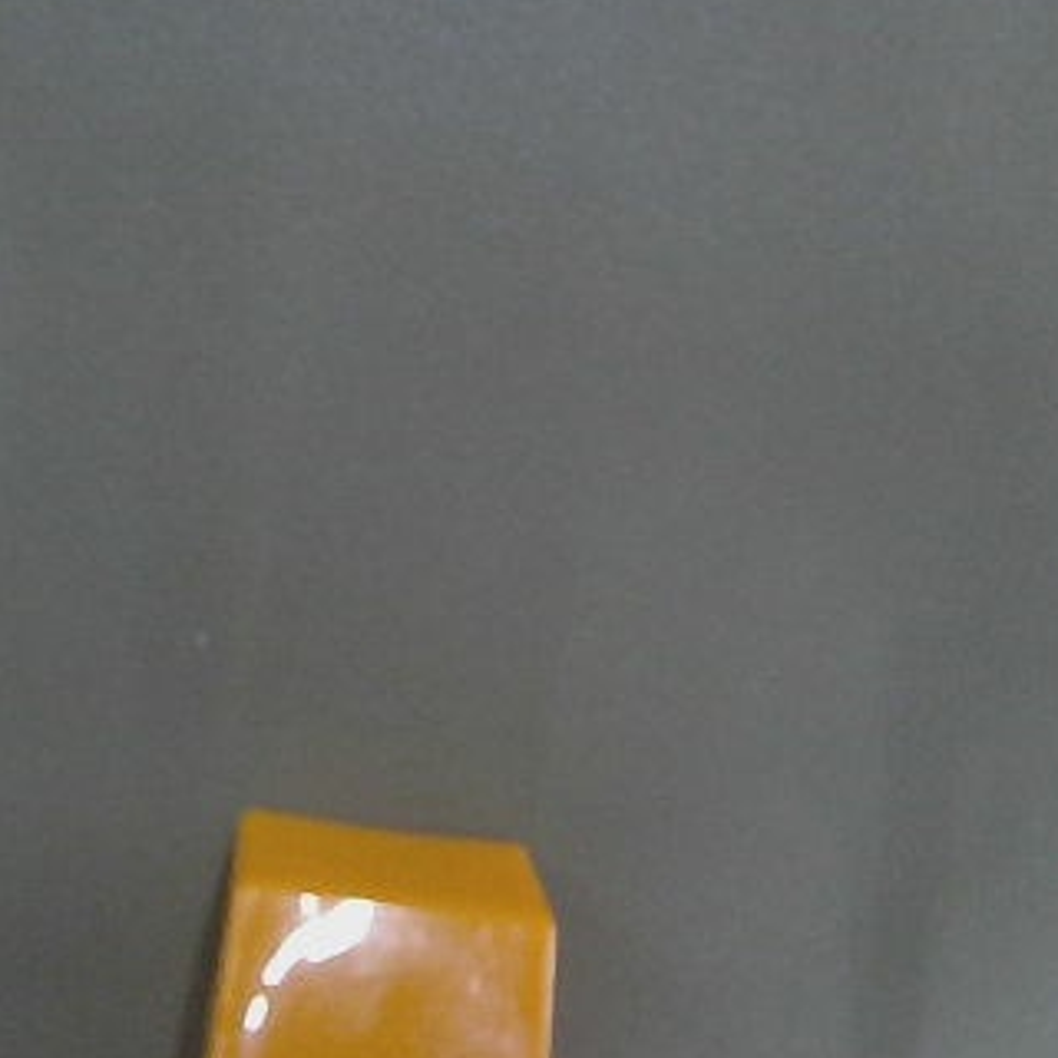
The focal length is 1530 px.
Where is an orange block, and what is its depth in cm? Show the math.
Pixel: (381, 1026)
Opposite edges: (211, 1016), (548, 1040)
Span in pixels = √((548 - 211)² + (1040 - 1016)²) = 338 px
Actual span ≈ 3.2 cm
Distance from the camera = focal length · actual span / span in pixels = 1530 · 3.2 / 338 = 14.5 cm
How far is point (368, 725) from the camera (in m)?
0.165
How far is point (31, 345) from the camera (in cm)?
15.7
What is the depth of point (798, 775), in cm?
17.1
